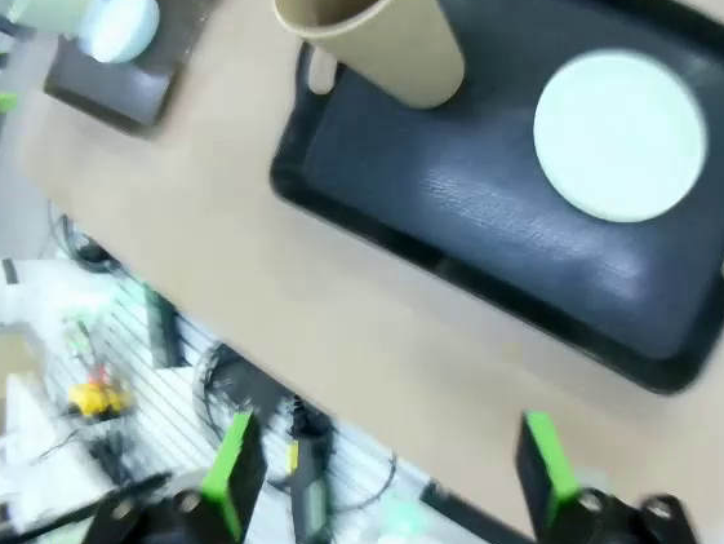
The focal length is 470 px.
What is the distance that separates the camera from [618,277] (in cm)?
30.9

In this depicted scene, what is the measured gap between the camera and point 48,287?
0.71 m

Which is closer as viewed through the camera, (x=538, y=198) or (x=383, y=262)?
(x=538, y=198)

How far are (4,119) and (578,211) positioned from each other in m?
3.69

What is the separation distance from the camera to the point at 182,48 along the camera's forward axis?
0.49 meters

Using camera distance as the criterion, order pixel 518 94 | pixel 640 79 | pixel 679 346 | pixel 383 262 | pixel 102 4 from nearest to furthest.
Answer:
pixel 640 79 → pixel 679 346 → pixel 518 94 → pixel 383 262 → pixel 102 4

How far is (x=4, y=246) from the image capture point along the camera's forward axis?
249.7 cm

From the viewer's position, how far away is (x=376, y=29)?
226 millimetres

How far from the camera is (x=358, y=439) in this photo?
0.58 metres

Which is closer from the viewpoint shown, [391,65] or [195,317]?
[391,65]

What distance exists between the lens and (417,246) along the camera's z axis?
37.3cm

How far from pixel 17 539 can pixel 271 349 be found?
1.349 ft

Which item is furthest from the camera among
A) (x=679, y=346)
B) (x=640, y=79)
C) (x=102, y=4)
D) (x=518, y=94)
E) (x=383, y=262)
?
(x=102, y=4)

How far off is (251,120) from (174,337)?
410 mm

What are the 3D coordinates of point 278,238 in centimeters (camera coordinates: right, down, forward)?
(-8.0, -3.2, 44.2)

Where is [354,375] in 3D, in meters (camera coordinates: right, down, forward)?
(-0.007, 0.092, 0.410)

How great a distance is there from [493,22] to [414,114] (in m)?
0.11

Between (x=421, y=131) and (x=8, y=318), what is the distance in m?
0.78

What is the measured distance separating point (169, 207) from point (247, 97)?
0.16 metres

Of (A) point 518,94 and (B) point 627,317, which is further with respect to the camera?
(A) point 518,94

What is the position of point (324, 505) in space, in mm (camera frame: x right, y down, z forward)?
(-53, 311, 572)

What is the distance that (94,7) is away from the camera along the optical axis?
0.53 meters

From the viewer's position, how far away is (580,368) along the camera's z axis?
324mm
